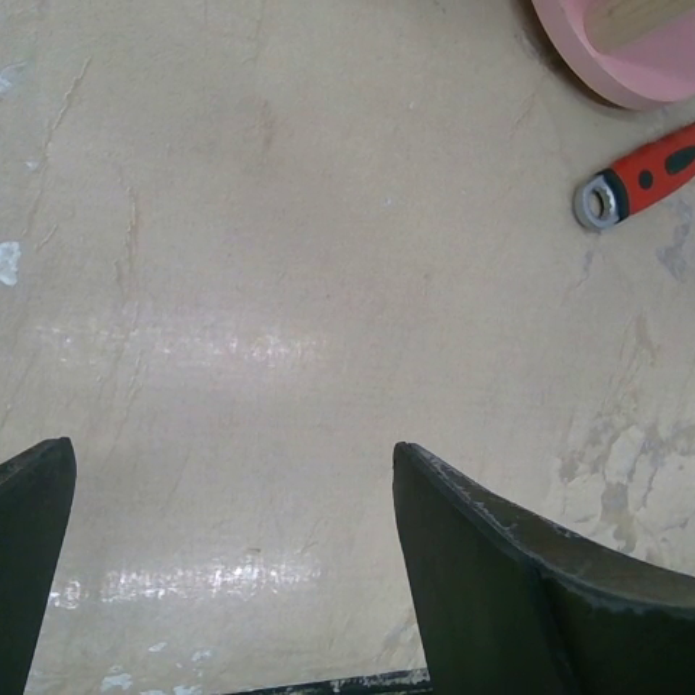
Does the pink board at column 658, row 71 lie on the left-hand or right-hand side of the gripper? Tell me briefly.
Hmm, right.

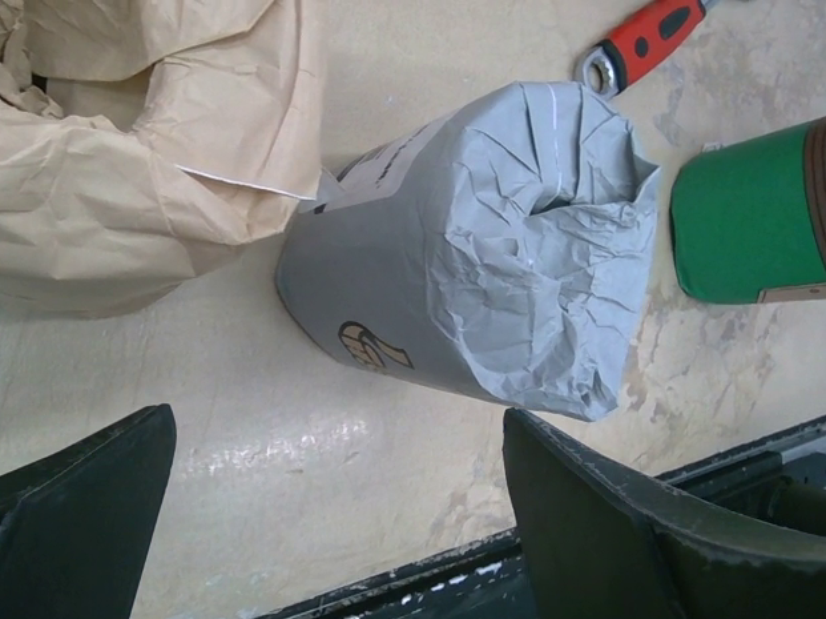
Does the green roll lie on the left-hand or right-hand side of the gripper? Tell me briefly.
Hmm, right.

